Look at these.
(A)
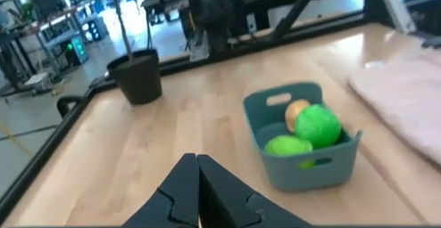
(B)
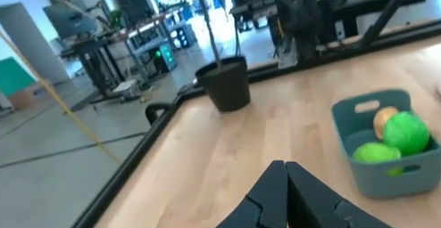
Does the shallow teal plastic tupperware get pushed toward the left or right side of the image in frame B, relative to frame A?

Right

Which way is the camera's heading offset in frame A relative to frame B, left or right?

Right

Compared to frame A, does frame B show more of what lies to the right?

No

